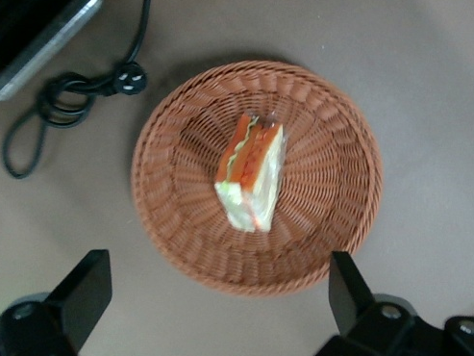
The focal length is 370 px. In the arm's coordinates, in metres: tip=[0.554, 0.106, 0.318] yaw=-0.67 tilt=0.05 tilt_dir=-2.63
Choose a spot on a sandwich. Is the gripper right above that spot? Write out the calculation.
Sandwich: pixel (253, 175)
Where the gripper would land: (242, 136)
Offset right in the picture ≈ 0.012 m
Offset up in the picture ≈ -0.026 m
Picture right, in the arm's axes = (cos(yaw), sin(yaw)) = (cos(-0.67), sin(-0.67)) = (0.784, -0.621)
Picture up, in the arm's axes = (-sin(yaw), cos(yaw)) = (0.621, 0.784)
Move = offset right × picture right + offset up × picture up = 0.012 × (0.784, -0.621) + (-0.026) × (0.621, 0.784) = (-0.007, -0.028) m
New position = tip + move = (0.554, 0.106) + (-0.007, -0.028) = (0.547, 0.078) m
Length of the move = √((-0.007)² + (-0.028)²) = 0.029 m
Lined up (within 0.02 m)? 0.029 ≥ 0.02, so no
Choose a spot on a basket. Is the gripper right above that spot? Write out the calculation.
Basket: pixel (325, 228)
Where the gripper would land: (242, 136)
Offset right in the picture ≈ 0.104 m
Offset up in the picture ≈ -0.133 m
Picture right, in the arm's axes = (cos(yaw), sin(yaw)) = (cos(-0.67), sin(-0.67)) = (0.784, -0.621)
Picture up, in the arm's axes = (-sin(yaw), cos(yaw)) = (0.621, 0.784)
Move = offset right × picture right + offset up × picture up = 0.104 × (0.784, -0.621) + (-0.133) × (0.621, 0.784) = (-0.001, -0.169) m
New position = tip + move = (0.554, 0.106) + (-0.001, -0.169) = (0.553, -0.063) m
Length of the move = √((-0.001)² + (-0.169)²) = 0.169 m
Lined up (within 0.02 m)? 0.169 ≥ 0.02, so no
